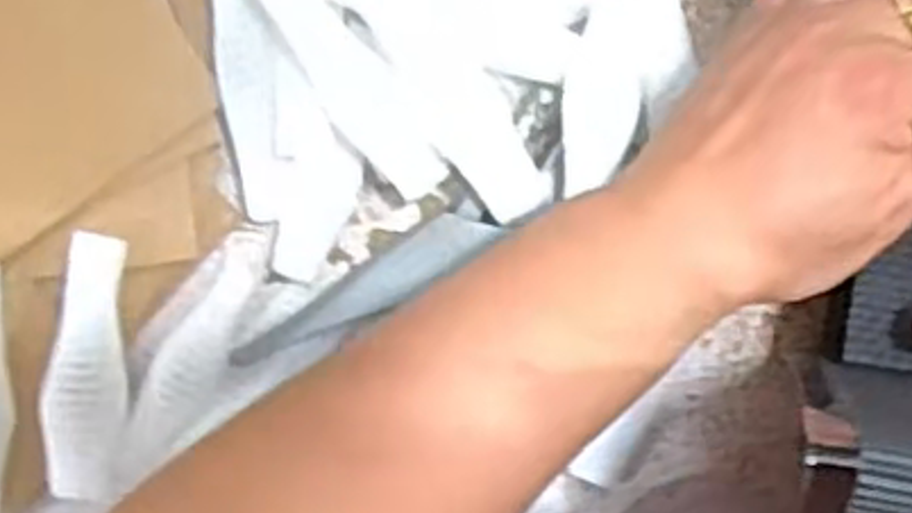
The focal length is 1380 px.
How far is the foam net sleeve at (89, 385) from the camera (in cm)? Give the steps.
Edge pixels: (84, 232), (84, 503)
True span ≈ 9.4 cm
Span in the image = 503 - 232 = 271 px
Depth = focal length · true span / span in the image = 1380 · 9.4 / 271 = 47.9 cm
